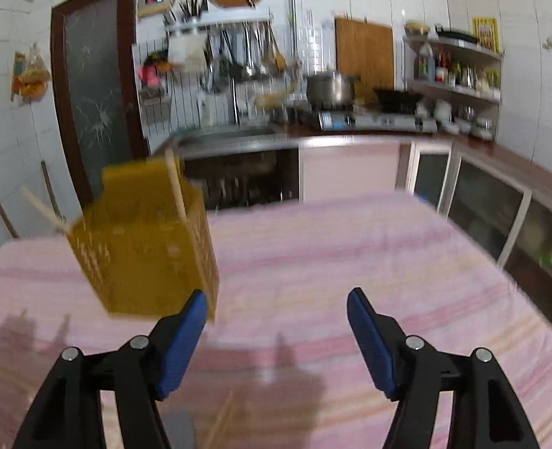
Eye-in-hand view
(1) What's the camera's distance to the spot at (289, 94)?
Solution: about 1.371 m
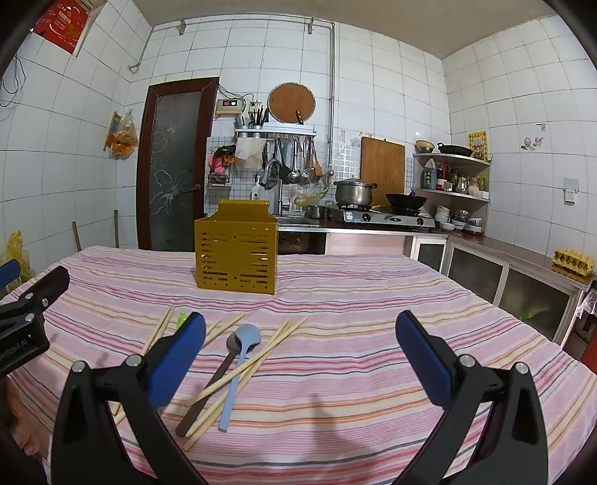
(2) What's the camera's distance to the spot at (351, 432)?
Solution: about 0.138 m
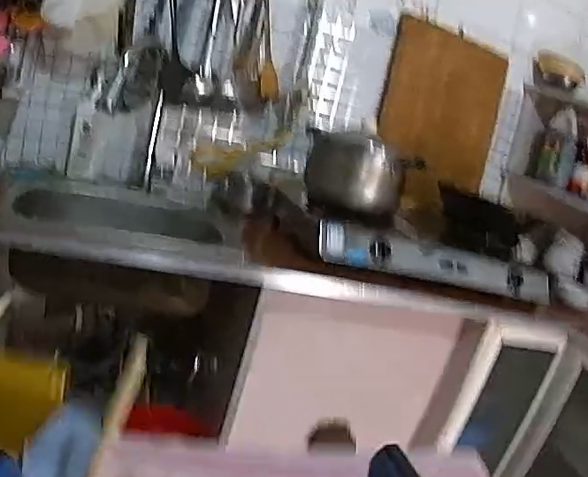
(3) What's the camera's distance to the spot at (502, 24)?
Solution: about 1.668 m
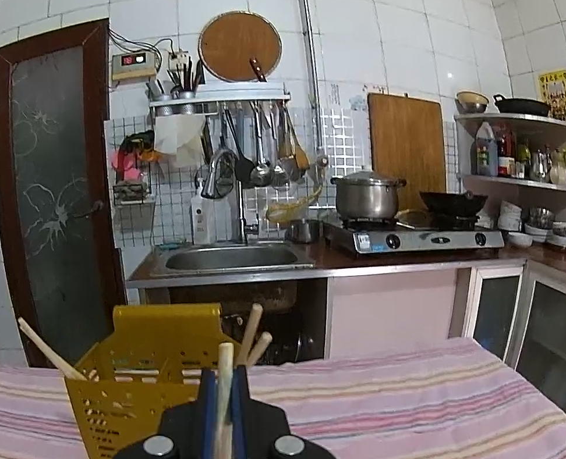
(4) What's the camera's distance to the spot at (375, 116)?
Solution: about 1.641 m
